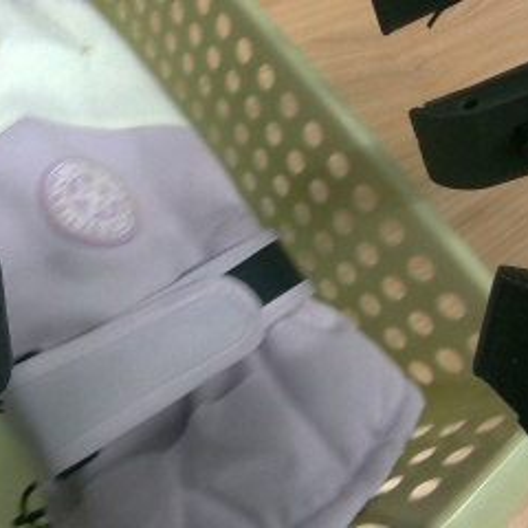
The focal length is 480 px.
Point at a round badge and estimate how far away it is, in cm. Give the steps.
Pixel: (89, 203)
Edge pixels: (45, 180), (136, 225)
Size in the image = sqrt((136 - 45)**2 + (225 - 180)**2) = 102 px
True size ~ 2.8 cm
Distance = focal length * true size / size in the image = 480 * 2.8 / 102 = 13.2 cm
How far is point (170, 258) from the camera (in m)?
0.142
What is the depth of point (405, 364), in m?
0.172
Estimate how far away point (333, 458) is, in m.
0.129
